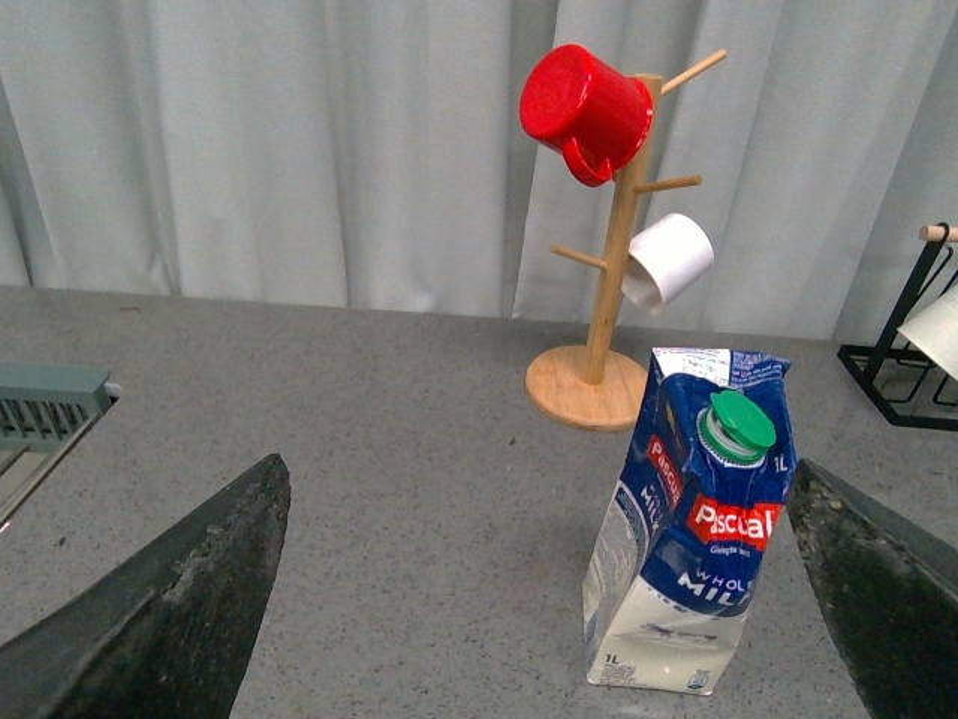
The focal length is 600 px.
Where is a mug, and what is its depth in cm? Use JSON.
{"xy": [584, 108], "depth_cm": 39.2}
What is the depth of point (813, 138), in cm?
59.4
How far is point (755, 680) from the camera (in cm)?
36.4
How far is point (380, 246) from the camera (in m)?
0.688
